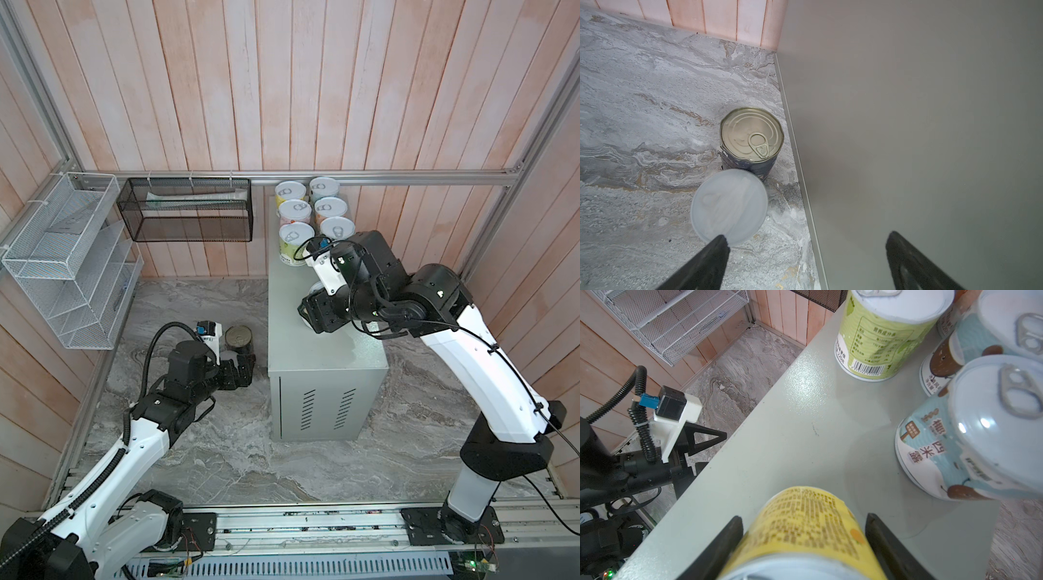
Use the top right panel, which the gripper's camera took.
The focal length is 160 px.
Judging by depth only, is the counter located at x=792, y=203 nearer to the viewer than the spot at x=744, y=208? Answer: No
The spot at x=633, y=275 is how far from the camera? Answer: 0.182 m
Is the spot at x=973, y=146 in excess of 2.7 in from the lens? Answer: Yes
